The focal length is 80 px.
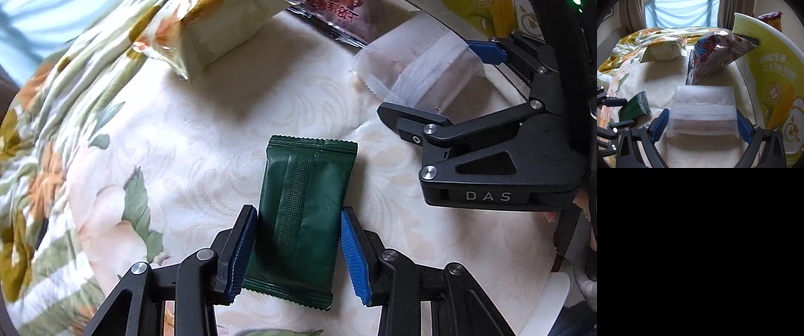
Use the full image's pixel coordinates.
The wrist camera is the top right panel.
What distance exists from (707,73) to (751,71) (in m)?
0.084

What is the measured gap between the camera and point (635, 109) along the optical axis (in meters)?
0.095

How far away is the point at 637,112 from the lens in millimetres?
94

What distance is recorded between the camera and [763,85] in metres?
0.091

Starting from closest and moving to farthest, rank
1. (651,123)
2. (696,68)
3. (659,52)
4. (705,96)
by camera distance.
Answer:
1. (651,123)
2. (705,96)
3. (696,68)
4. (659,52)

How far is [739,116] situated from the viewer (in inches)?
3.41

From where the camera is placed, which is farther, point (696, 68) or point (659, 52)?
point (659, 52)

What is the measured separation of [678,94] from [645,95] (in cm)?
6.4

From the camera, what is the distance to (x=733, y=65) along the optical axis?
17.9 centimetres

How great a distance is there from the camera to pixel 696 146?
0.288 ft

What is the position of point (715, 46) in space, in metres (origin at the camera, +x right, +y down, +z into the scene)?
(0.021, -0.062, 0.106)

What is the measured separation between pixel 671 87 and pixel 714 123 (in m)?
0.098

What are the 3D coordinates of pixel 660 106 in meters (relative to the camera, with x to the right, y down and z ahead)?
(-0.068, 0.031, 0.119)

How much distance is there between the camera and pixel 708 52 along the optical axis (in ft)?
0.360

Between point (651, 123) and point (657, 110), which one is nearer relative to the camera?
point (651, 123)

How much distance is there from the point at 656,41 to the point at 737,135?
238 mm

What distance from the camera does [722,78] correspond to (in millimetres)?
153
